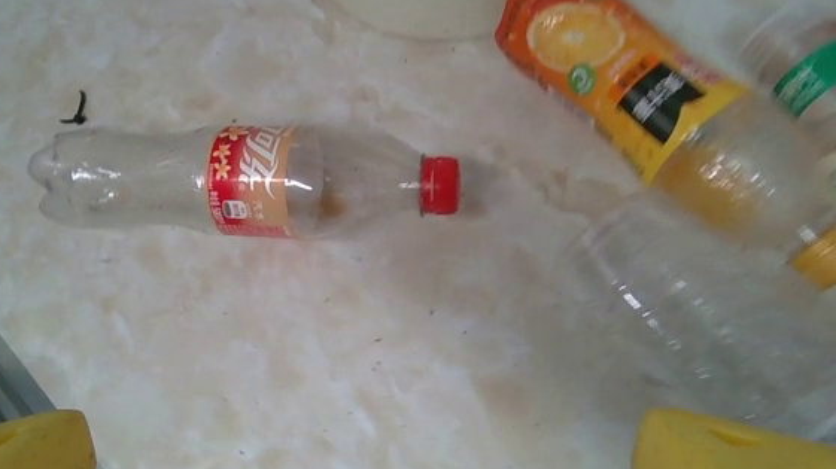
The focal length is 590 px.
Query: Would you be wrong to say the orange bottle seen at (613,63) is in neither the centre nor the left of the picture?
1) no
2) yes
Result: 1) no
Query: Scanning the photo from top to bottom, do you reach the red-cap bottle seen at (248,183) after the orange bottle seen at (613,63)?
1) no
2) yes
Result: 2) yes
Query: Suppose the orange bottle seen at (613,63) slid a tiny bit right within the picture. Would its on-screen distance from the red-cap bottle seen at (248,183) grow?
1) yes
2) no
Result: 1) yes
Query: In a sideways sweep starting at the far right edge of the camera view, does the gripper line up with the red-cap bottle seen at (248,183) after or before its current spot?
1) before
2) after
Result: 2) after
